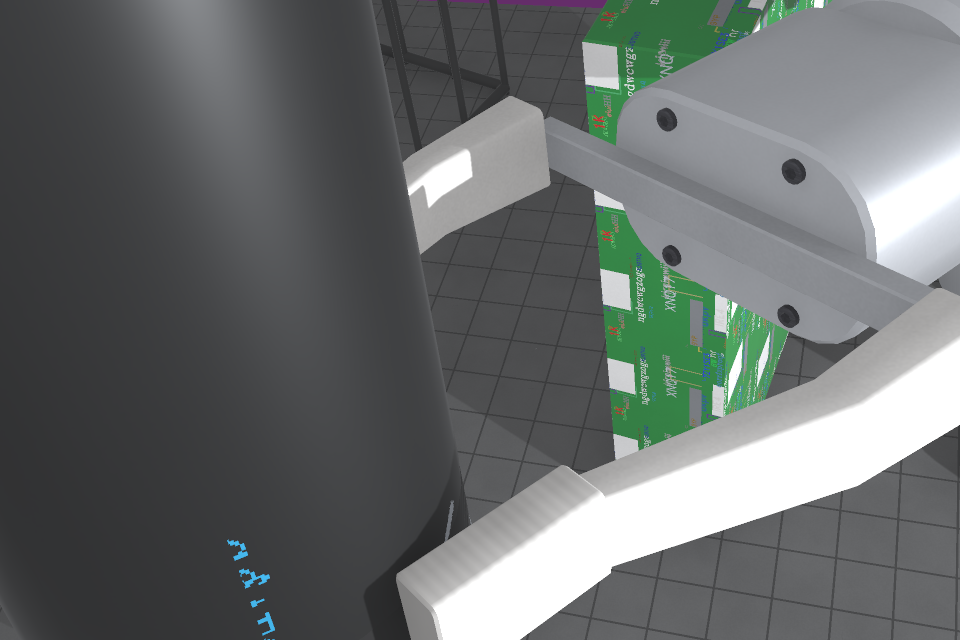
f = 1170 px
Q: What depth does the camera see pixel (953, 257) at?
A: 9.4 inches
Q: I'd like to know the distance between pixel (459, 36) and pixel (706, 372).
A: 19.2 inches
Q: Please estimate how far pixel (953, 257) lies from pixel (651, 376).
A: 11.2 inches
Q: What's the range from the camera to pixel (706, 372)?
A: 19.8 inches
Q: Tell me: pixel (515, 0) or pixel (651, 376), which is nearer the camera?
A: pixel (651, 376)
